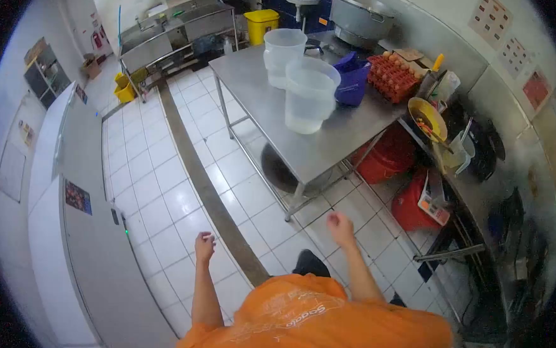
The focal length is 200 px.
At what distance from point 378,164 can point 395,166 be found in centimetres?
14.2

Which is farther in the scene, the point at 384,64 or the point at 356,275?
the point at 384,64

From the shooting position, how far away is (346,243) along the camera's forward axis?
0.49 m

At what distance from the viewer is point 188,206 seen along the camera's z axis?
1.50 metres

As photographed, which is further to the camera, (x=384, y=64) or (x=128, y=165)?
(x=128, y=165)

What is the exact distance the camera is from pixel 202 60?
78.30 inches

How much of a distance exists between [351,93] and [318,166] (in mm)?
387

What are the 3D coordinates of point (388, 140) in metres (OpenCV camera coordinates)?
(0.778, -0.234, 1.206)

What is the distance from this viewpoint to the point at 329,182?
153.0cm

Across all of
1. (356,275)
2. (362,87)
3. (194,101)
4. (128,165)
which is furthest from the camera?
(194,101)

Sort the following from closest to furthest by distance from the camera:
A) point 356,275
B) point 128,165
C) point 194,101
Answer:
point 356,275, point 128,165, point 194,101

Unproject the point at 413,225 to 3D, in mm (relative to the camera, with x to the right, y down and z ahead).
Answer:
(1164, 460, 1339)

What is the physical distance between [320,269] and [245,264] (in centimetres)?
79.0

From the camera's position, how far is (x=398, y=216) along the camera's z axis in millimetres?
1405

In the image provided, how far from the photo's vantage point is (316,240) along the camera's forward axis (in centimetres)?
144.3

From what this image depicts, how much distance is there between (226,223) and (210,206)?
8.00 inches

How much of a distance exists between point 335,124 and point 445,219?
3.625 feet

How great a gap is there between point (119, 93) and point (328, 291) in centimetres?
290.1

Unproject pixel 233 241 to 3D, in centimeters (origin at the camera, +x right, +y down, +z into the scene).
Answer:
(-33.7, 51.3, 139.6)

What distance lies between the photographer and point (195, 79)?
2039 mm

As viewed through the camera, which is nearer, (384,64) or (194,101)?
(384,64)

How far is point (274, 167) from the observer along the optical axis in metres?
1.55

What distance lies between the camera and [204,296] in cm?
40.4
